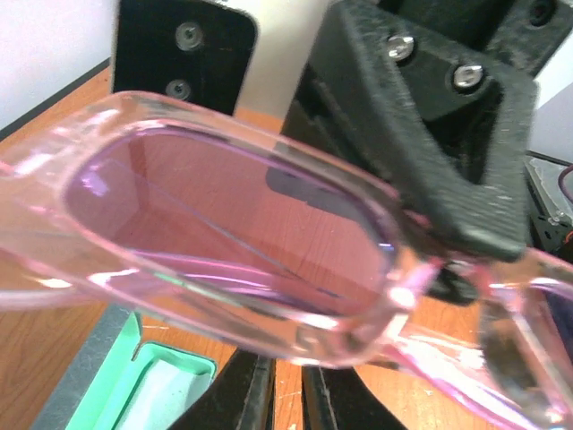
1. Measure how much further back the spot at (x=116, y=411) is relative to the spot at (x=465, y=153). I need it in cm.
16.2 cm
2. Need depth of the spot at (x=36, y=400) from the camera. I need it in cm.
25.7 cm
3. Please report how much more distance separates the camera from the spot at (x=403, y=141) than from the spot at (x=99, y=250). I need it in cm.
2.8 cm
